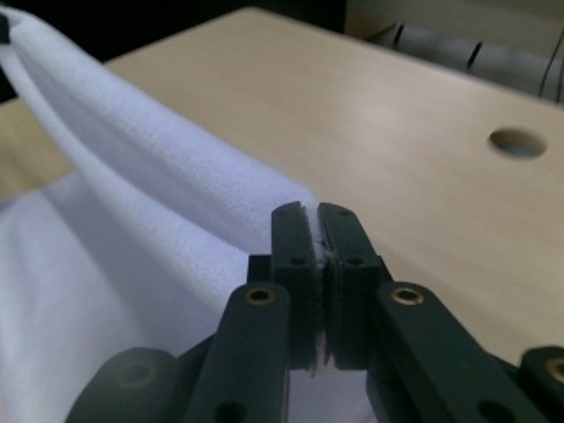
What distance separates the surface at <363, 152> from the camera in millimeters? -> 385 millimetres.
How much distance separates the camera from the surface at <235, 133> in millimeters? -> 433 millimetres.
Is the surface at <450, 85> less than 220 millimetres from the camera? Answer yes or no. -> No.
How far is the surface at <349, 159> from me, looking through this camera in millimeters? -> 380 millimetres.
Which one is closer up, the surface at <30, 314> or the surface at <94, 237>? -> The surface at <30, 314>.
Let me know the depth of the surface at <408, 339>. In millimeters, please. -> 58 millimetres.
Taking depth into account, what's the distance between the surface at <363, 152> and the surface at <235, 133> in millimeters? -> 146 millimetres.
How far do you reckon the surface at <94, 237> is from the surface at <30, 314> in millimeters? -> 80 millimetres.
